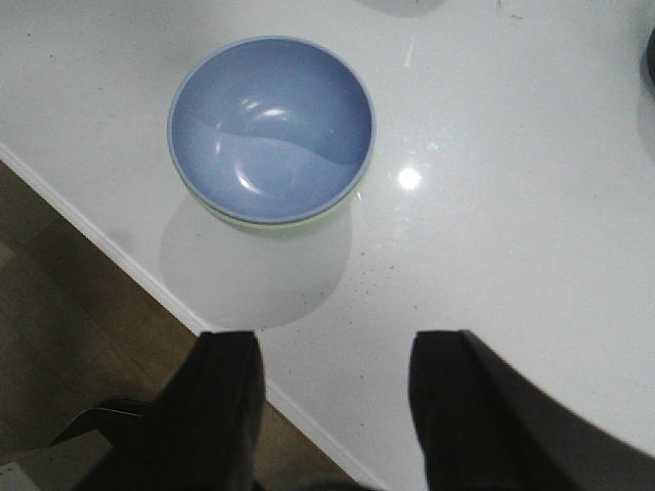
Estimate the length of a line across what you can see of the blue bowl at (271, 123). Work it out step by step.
Actual size ~ 13.4 cm
Edges: (168, 130), (374, 130)
Size in the image = 374 - 168 = 206 px
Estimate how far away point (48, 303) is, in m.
1.230
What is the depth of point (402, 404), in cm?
32.6
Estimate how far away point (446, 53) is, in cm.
45.3
